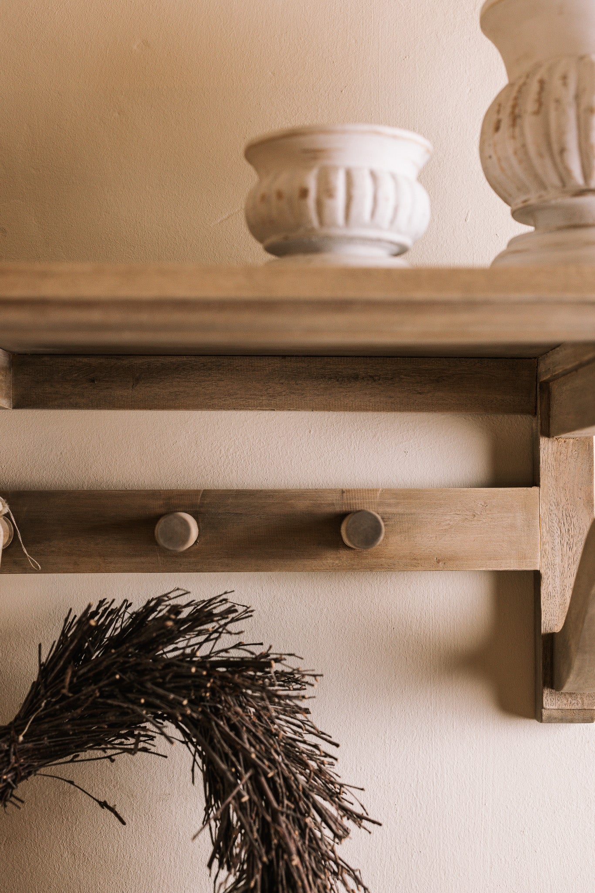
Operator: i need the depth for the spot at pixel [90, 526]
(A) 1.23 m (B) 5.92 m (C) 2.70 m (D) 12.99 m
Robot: A
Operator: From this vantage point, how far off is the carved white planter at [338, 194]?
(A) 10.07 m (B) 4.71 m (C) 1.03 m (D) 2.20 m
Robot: C
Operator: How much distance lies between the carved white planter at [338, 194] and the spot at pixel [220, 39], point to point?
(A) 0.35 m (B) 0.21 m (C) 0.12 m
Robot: A
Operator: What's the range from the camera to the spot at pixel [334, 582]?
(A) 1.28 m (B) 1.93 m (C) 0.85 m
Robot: A
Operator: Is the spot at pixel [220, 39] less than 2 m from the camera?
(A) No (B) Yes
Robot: B
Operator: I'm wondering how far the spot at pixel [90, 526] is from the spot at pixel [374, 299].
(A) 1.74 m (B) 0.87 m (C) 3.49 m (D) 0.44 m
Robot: D
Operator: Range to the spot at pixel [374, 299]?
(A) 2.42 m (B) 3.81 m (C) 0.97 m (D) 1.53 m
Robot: C
